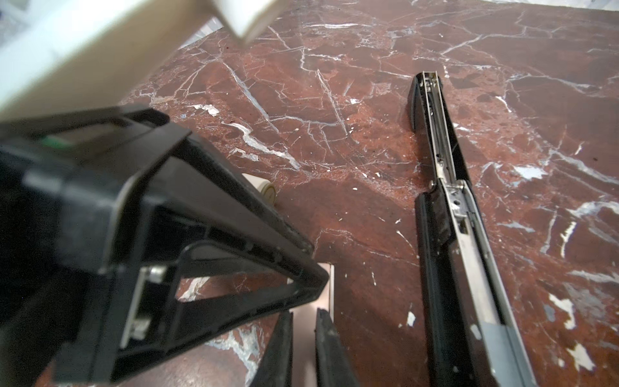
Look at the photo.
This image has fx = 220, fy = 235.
Please report the distance between the lens and pixel column 215, row 322. Give it in inches. Just the number.
3.2
What's the depth to pixel column 428, row 104 (inches)? Just the number.
7.9
Pixel column 495, row 359 — depth (inches)? Just the number.
3.6
What's the distance to pixel column 408, row 306 from the camera position (inches)? Just the number.
5.3
Pixel column 215, row 322 and pixel column 194, row 322: distance (inches)? Just the number.
0.3
Any idea how far pixel column 428, row 104 is from pixel column 496, row 159 (inches)? Just the number.
2.9
What depth would a depth sensor at the camera report for pixel column 496, row 159 (inches)? Just the number.
7.5
Tell me: pixel column 308, row 190 or pixel column 194, row 322, which is nearer the camera?
pixel column 194, row 322
